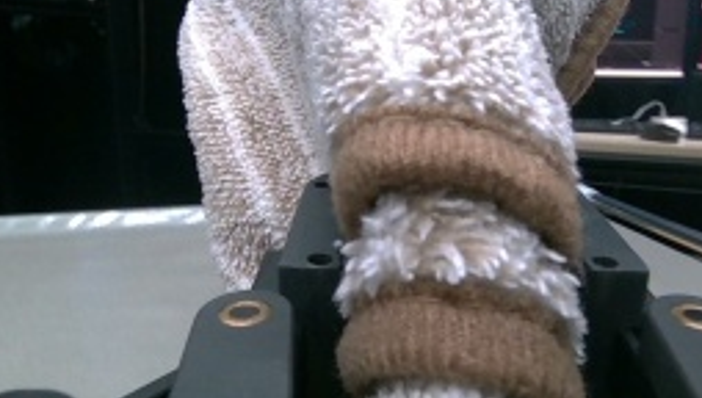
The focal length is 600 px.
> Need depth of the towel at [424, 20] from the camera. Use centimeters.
About 8 centimeters.
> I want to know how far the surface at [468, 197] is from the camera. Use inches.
About 3 inches.
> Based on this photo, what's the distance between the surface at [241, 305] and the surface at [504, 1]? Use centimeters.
About 5 centimeters.
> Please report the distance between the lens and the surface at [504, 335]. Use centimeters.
About 6 centimeters.
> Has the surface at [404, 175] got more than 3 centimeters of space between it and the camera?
Yep.
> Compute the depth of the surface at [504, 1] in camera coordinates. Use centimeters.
About 8 centimeters.
